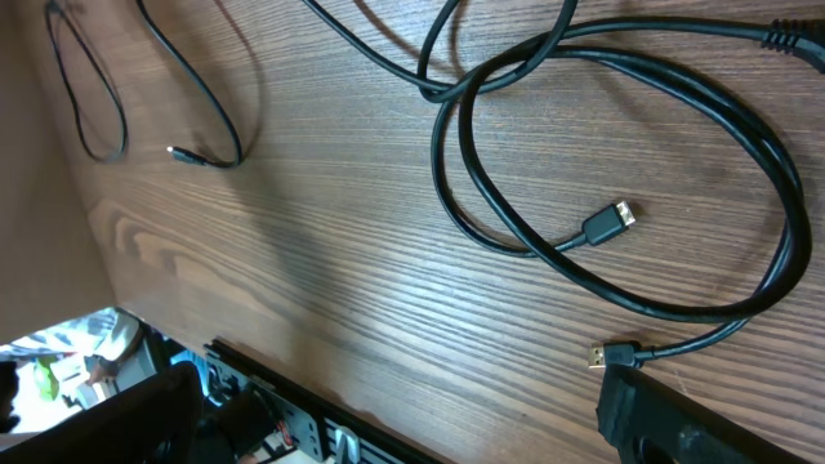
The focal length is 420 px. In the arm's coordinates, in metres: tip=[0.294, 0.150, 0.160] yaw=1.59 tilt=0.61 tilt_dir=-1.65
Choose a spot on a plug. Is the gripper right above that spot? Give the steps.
Plug: at (794, 38)
Spot straight below the gripper: (590, 200)
Offset right in the image ≈ 0.063 m
Offset up in the image ≈ 0.078 m
Image right, in the arm's axes = (cos(yaw), sin(yaw)) = (cos(1.59), sin(1.59)) = (-0.019, 1.000)
Image up, in the arm's axes = (-sin(yaw), cos(yaw)) = (-1.000, -0.019)
Move = offset right · image right + offset up · image up = 0.063 · (-0.019, 1.000) + 0.078 · (-1.000, -0.019) = (-0.079, 0.062) m
Goal = tip + move = (0.294, 0.150) + (-0.079, 0.062) = (0.215, 0.212) m
Distance to move = √((-0.079)² + 0.062²) = 0.100 m
Lined up (within 0.02 m)? 0.100 ≥ 0.02, so no
